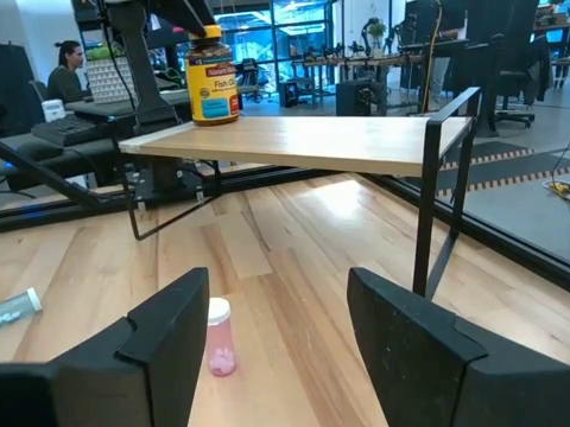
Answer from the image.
**Report the depth value at the small pink vial at (216, 336). Answer in cm. Tell me briefly.**
I'd say 29.3 centimetres.

**Please give distance of point (367, 376) from the small pink vial at (216, 336). Answer in cm. Tell me briefly.**
It comes to 12.1 centimetres.

**Point (367, 376) or point (44, 154), which one's closer? Tell me briefly.**
Point (367, 376) is the nearer one.

**What is the depth value of point (93, 146) in cm? Tell me briefly.**
That's 93.5 centimetres.

**From the camera's point of view, which is nearer: point (548, 123) or point (292, 121)? Tell me briefly.**
Point (292, 121) is closer to the camera.

**Which is the closer of the two, point (540, 83) or point (31, 343)? Tell me briefly.**
Point (31, 343), it seems.

**What distance separates point (292, 121) from point (44, 154) in cm? Tell me briefly.**
approx 65.5 centimetres

**In three-dimensional space, how far apart are point (540, 83) and point (548, 123) in cm? Tell me briefly.**
Just about 49.2 centimetres.

